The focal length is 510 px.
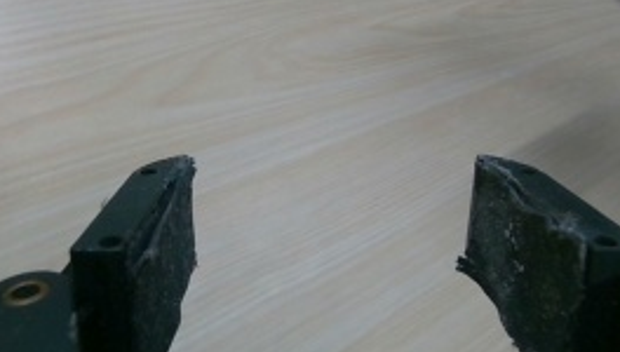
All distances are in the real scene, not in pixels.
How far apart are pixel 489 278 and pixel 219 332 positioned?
0.110 meters

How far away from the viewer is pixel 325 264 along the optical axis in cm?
20.9

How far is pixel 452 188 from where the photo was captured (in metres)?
0.260

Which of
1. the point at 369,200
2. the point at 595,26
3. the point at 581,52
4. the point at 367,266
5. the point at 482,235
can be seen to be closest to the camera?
the point at 482,235

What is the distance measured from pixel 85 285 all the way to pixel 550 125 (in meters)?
0.317

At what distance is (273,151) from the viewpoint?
0.778 ft

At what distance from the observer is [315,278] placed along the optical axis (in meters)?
0.204

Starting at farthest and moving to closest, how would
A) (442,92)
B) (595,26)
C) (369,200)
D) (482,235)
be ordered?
(595,26) → (442,92) → (369,200) → (482,235)

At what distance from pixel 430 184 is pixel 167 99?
134 millimetres

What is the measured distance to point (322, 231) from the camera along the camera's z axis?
0.218 meters

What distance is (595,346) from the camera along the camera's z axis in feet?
0.239

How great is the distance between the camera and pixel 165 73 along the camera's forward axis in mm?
246

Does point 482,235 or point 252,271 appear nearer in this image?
point 482,235

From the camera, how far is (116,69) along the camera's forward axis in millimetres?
238

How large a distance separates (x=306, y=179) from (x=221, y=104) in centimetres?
5.6

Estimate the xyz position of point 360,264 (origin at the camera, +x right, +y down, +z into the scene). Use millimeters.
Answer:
(21, 36, 215)

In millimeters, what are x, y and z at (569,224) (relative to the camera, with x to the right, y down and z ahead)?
(38, 7, 75)

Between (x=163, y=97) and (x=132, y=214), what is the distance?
172mm

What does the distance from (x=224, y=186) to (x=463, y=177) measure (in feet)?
0.417

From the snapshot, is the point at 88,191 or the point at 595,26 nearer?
the point at 88,191

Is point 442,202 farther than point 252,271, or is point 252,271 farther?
point 442,202

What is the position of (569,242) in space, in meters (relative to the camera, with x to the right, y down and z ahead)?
(0.036, 0.009, 0.073)

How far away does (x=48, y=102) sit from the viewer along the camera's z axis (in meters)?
0.214
